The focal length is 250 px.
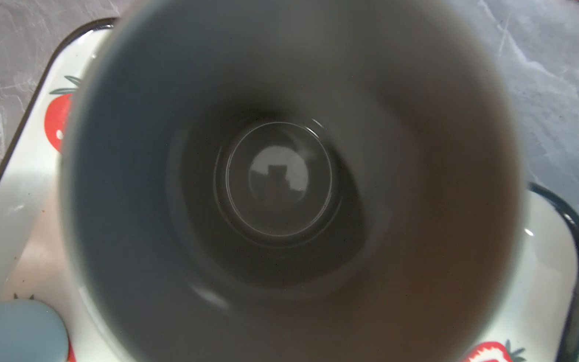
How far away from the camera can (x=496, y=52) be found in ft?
0.590

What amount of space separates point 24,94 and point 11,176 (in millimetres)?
59

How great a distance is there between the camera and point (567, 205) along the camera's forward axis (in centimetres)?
16.0

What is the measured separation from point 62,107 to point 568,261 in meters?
0.330

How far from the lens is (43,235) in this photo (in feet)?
0.511

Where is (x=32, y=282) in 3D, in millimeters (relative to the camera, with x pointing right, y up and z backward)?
(-167, -62, -154)

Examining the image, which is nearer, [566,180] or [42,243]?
[42,243]

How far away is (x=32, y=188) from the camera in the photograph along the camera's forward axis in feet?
0.504

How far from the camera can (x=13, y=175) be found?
0.146 m

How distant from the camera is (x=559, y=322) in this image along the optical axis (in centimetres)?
16.1

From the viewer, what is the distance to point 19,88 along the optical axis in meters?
0.162

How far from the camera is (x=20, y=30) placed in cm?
16.3

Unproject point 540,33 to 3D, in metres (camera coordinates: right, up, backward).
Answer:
(0.177, 0.098, -0.182)

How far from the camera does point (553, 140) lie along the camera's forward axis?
0.588ft

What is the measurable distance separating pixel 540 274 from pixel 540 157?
0.071m

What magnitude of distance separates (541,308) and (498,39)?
0.546 ft

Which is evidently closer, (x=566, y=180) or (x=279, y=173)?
(x=279, y=173)

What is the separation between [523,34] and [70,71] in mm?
313

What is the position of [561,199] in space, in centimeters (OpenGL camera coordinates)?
(16.1, -1.0, -16.0)
